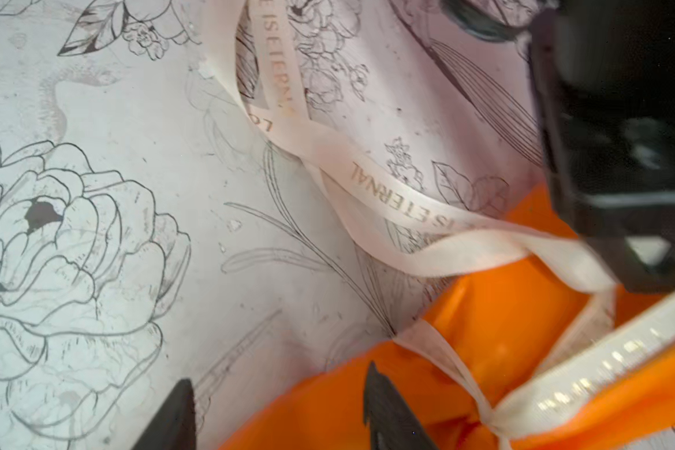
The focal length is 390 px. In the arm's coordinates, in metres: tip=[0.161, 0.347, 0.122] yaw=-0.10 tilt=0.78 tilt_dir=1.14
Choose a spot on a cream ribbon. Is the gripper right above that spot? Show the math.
Cream ribbon: at (386, 175)
Going straight down, the gripper lands at: (209, 341)
Gap right in the image ≈ 0.110 m
Gap up in the image ≈ 0.089 m
Image right, in the arm's axes = (cos(yaw), sin(yaw)) = (cos(-0.10), sin(-0.10)) = (0.995, -0.100)
Image up, in the arm's axes = (-sin(yaw), cos(yaw)) = (0.100, 0.995)
Move = gap right · image right + gap up · image up = 0.110 · (0.995, -0.100) + 0.089 · (0.100, 0.995) = (0.118, 0.078) m
Target = tip + move = (0.161, 0.347) + (0.118, 0.078) = (0.279, 0.425) m
Distance to move = √(0.118² + 0.078²) = 0.141 m
Lined up (within 0.02 m)? 0.141 ≥ 0.02, so no
